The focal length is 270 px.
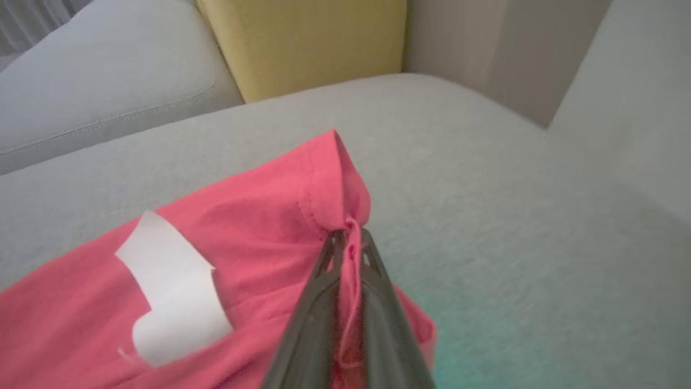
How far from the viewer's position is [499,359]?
5.12 inches

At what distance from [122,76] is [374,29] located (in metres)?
0.45

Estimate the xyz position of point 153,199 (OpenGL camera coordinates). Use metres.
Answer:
(-0.148, 0.013, -0.201)

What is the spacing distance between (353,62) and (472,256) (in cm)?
43.6

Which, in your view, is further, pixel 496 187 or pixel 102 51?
pixel 102 51

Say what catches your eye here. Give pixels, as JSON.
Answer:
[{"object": "white label", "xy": [172, 292]}]

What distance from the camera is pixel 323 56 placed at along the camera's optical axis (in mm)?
446

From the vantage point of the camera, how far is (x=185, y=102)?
0.46 m

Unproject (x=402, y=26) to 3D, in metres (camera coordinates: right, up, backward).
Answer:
(0.103, 0.342, -0.473)

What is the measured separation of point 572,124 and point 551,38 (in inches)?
9.02

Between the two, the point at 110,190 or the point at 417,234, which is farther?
the point at 110,190

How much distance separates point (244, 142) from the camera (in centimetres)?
25.1

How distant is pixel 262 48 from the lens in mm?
407

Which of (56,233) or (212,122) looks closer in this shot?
(56,233)

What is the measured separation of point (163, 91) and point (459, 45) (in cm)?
49.8

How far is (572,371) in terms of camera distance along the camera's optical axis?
126 mm

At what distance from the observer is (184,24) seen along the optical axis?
73.0cm

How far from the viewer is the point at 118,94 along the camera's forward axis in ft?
1.41
